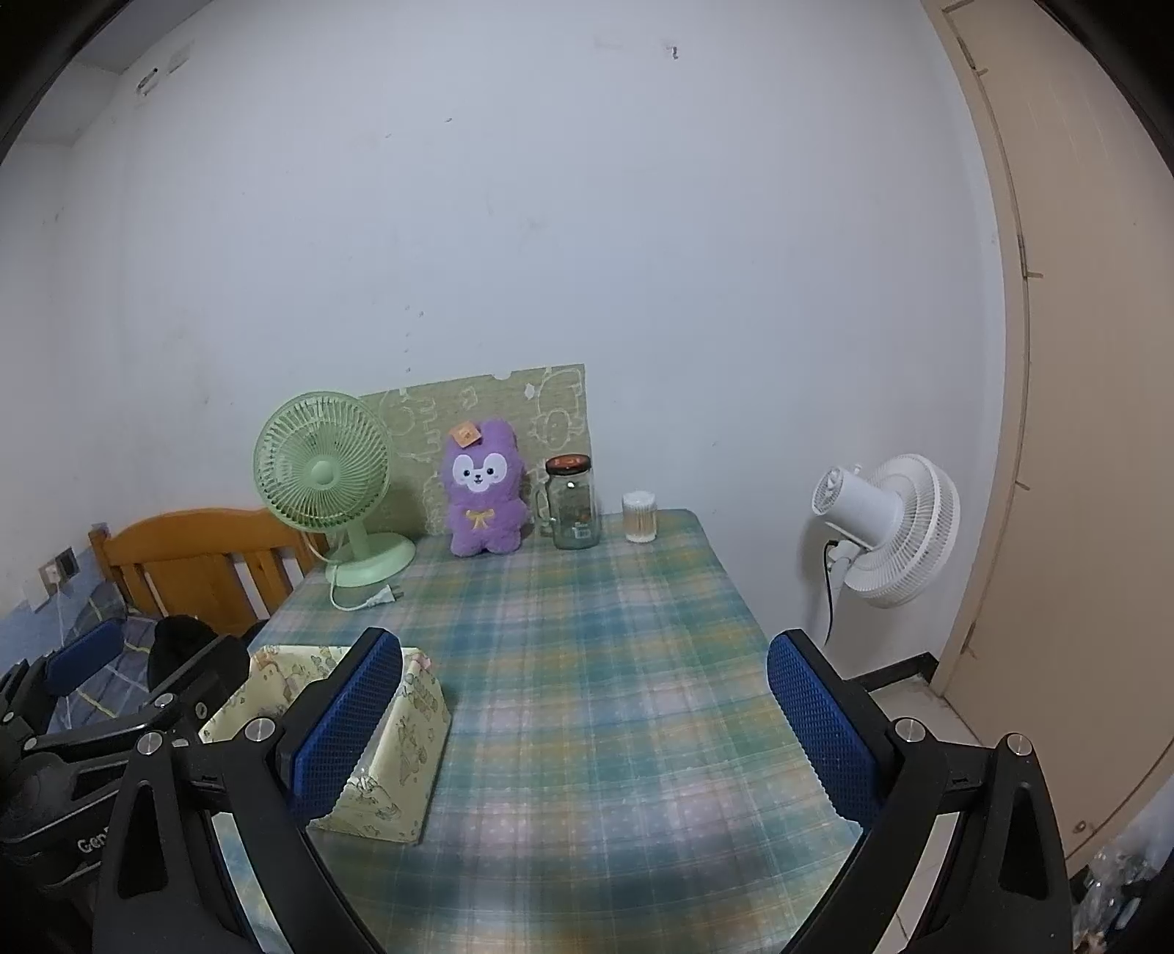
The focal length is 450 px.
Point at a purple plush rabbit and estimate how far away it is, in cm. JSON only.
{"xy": [478, 475], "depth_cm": 71.7}
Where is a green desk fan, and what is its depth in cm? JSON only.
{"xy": [323, 452], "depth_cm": 56.2}
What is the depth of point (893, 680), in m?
1.123
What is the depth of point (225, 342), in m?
0.653
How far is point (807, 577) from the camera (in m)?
0.927
